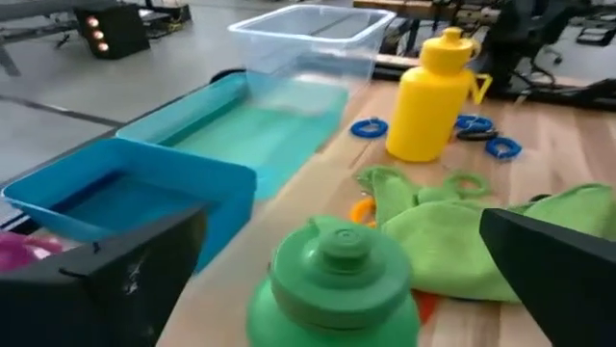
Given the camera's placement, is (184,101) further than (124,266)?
Yes

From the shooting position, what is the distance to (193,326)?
11.29 inches

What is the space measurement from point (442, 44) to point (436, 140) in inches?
5.08

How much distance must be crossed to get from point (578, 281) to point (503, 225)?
0.024 meters

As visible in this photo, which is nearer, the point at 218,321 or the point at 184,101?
the point at 218,321

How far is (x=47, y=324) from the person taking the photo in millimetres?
54

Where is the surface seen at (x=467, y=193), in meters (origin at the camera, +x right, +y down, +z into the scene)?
(0.208, 0.022, 0.411)

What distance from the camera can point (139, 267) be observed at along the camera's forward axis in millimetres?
73

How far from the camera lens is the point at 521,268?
0.290 ft

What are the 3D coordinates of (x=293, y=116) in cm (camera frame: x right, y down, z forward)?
(-3.2, -11.2, 57.4)

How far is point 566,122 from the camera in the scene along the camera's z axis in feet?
1.832

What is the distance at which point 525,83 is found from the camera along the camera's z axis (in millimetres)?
633

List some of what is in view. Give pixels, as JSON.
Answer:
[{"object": "bottle", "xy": [337, 288]}]

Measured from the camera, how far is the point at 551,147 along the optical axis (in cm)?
50.1

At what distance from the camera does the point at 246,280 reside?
32.2 centimetres

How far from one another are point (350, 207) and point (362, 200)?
0.021m

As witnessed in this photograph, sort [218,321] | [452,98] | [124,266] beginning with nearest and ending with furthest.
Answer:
[124,266]
[218,321]
[452,98]

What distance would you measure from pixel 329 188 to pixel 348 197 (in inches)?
1.16
